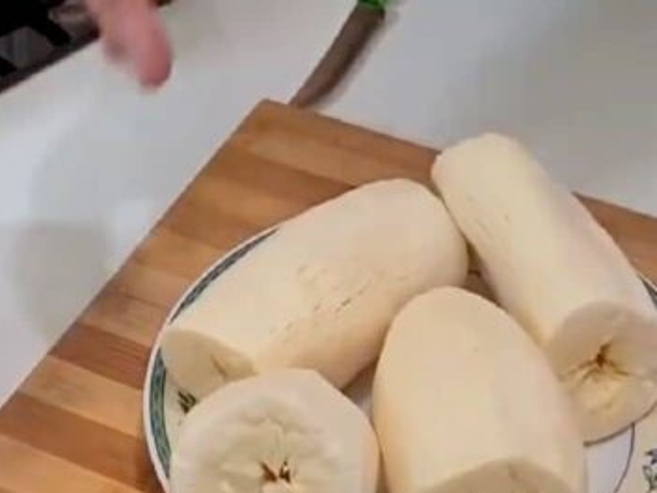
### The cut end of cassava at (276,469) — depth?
900mm

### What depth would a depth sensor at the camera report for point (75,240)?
1112mm

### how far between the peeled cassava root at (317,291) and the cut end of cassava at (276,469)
92mm

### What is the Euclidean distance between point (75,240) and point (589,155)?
248mm

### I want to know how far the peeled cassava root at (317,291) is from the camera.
960mm

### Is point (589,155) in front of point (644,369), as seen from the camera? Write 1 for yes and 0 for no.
0

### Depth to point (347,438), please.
890mm

